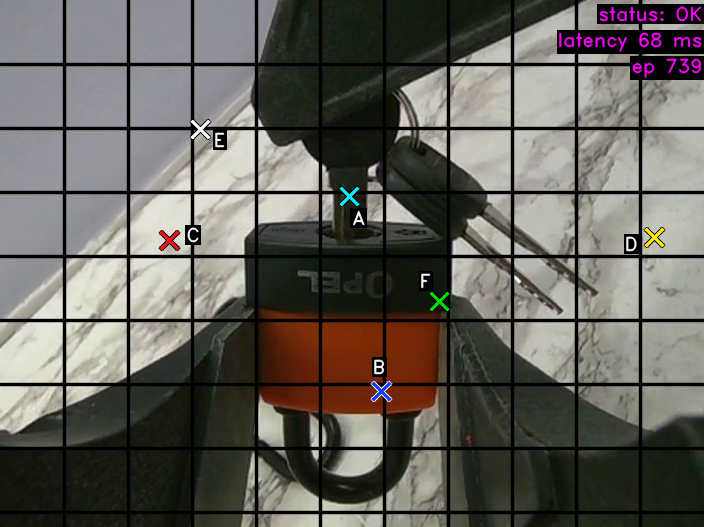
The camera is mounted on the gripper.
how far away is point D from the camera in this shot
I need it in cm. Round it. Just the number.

32

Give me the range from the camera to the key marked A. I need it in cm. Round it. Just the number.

13

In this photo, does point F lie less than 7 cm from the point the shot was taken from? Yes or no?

No

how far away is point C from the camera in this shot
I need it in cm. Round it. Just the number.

52

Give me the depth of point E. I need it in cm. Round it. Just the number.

64

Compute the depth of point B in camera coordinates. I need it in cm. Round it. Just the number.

13

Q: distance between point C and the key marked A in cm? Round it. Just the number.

42

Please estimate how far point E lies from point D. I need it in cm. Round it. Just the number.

47

